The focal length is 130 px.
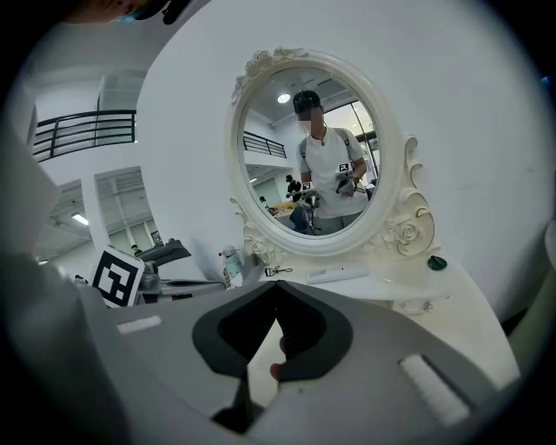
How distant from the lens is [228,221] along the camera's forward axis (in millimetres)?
586

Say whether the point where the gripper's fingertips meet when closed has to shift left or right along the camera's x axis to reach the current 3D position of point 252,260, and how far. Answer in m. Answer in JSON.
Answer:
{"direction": "left", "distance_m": 0.100}

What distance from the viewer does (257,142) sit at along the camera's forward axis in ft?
12.696

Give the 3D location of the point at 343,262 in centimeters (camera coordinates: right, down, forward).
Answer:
(20.3, 13.9, 37.2)

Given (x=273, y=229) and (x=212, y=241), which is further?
(x=212, y=241)

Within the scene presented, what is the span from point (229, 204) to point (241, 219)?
0.086 metres

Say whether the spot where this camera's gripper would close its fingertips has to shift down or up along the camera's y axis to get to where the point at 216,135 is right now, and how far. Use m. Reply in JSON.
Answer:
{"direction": "up", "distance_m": 0.394}

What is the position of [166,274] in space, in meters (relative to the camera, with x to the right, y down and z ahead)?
(-0.554, 0.278, 0.508)

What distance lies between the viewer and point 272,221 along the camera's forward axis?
1.604ft

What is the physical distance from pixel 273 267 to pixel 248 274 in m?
0.102

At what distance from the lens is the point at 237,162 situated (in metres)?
0.470

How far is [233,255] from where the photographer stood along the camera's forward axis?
56.8cm

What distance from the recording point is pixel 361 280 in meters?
0.299

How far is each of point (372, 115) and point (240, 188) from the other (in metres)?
0.469

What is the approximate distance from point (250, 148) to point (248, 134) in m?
0.509

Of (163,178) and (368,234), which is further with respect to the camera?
(163,178)

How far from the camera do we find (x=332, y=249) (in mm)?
372

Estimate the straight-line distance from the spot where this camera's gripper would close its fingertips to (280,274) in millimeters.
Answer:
388

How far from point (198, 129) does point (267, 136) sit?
14.303 ft

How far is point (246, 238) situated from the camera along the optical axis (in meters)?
0.548

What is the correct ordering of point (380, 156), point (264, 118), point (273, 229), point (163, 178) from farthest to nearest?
point (264, 118), point (163, 178), point (273, 229), point (380, 156)

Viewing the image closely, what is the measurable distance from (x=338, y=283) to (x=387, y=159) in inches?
13.51

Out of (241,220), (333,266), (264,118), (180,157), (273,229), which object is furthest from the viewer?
(264,118)

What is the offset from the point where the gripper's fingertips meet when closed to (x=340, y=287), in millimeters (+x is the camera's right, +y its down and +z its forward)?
(172, 131, 202)

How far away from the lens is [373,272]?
11.88 inches

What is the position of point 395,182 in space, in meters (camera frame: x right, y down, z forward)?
(0.281, -0.084, 0.247)

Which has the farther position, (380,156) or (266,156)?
(266,156)
